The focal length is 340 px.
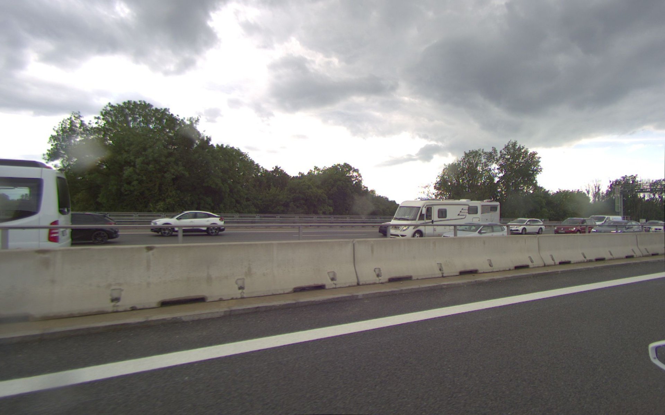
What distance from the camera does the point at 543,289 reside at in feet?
21.6

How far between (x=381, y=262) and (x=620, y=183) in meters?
83.1

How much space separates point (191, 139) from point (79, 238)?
1502 inches

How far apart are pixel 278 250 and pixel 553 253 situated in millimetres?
8242

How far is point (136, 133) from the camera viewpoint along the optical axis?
4453cm

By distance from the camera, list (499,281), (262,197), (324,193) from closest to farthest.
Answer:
(499,281) < (262,197) < (324,193)

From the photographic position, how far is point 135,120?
48259 mm

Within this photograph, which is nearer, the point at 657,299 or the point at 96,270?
the point at 96,270

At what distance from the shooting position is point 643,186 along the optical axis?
64.7 m

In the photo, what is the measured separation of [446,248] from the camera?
7739 millimetres

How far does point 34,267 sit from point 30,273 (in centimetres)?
8

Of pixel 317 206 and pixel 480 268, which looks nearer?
pixel 480 268

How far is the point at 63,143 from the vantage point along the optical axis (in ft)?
154

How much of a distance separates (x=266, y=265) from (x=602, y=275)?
310 inches

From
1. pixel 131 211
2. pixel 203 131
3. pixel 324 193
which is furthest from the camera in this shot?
pixel 324 193

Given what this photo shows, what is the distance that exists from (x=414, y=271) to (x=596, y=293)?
3310 millimetres

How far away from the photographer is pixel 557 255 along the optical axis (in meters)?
9.79

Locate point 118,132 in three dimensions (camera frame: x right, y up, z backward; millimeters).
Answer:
(-26868, 9264, -42382)

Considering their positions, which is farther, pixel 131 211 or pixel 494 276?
pixel 131 211

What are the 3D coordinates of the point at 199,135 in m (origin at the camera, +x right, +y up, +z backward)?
(-21.51, 11.38, -54.14)

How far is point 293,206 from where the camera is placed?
67469 millimetres

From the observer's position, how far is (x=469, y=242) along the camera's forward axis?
8125 millimetres

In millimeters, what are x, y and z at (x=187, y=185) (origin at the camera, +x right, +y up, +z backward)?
(-21794, 3486, -50219)
